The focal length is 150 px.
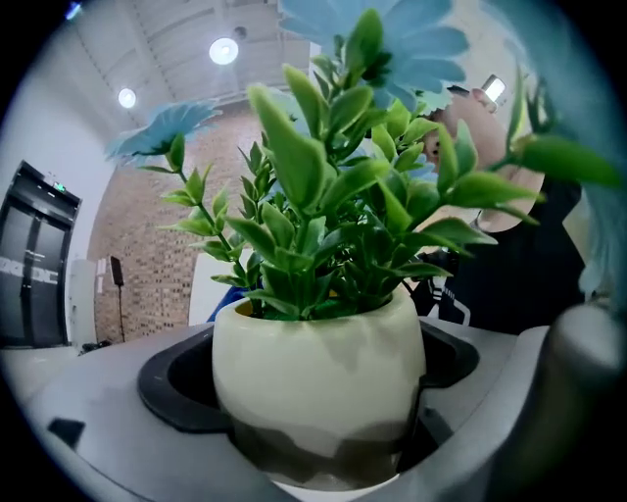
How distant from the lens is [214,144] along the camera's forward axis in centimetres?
197.6

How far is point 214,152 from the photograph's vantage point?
1928 millimetres

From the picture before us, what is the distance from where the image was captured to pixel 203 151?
192.4 centimetres

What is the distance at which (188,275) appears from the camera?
144.5 cm

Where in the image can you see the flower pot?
(319, 377)

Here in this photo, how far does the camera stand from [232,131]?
208.3 cm
